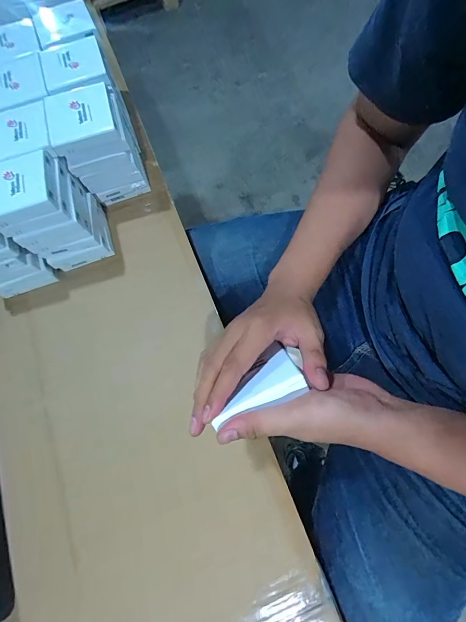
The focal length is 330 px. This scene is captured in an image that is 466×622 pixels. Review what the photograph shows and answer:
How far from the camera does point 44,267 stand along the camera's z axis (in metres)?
0.485

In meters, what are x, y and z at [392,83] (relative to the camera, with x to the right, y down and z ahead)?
(0.151, -0.214, 0.294)

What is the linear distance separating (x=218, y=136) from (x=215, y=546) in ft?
5.029

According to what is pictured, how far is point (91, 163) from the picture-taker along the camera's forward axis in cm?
46.3

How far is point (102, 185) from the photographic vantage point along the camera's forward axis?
50.9 cm

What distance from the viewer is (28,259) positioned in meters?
0.463

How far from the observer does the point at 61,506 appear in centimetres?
50.8

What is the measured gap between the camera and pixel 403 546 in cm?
35.7

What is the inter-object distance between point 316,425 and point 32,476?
0.468 m

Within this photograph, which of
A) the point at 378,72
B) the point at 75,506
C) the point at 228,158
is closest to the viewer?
the point at 378,72

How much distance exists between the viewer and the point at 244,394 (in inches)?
11.12

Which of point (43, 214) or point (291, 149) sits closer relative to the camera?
point (43, 214)

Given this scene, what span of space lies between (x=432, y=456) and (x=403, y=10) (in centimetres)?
35.9

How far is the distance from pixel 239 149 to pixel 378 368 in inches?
57.13

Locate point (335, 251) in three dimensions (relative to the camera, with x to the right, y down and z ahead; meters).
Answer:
(0.120, -0.071, 0.371)

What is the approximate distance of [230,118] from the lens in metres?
1.498

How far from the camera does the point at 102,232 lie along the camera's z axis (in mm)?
508

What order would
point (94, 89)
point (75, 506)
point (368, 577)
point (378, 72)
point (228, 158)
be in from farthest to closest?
point (228, 158) → point (75, 506) → point (94, 89) → point (368, 577) → point (378, 72)

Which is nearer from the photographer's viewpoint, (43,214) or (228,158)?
(43,214)

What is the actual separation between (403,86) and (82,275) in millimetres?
480

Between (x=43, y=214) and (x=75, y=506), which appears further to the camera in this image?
(x=75, y=506)

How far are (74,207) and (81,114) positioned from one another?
12.2 cm

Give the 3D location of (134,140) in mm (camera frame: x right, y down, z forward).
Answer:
(-165, -293, 553)
